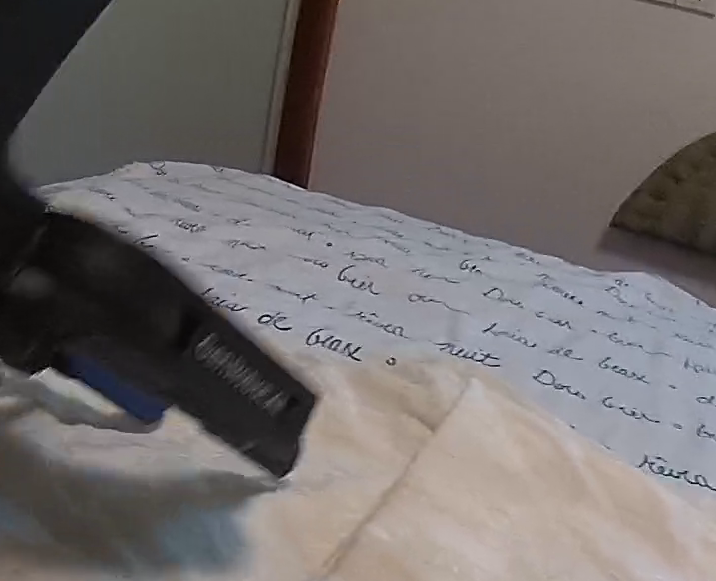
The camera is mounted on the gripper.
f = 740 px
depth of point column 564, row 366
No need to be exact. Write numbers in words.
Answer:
Forty-five centimetres
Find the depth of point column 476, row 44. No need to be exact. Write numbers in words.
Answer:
One hundred fifty-eight centimetres
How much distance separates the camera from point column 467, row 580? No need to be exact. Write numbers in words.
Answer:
Twenty-one centimetres
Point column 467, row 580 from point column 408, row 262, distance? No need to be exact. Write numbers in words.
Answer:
Forty-two centimetres
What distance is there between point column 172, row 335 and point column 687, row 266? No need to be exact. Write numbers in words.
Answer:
One hundred forty-six centimetres
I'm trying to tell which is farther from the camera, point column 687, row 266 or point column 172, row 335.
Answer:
Point column 687, row 266
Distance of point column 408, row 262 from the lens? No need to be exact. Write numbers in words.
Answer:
Sixty-two centimetres
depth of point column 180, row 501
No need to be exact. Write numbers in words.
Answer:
Twenty-three centimetres
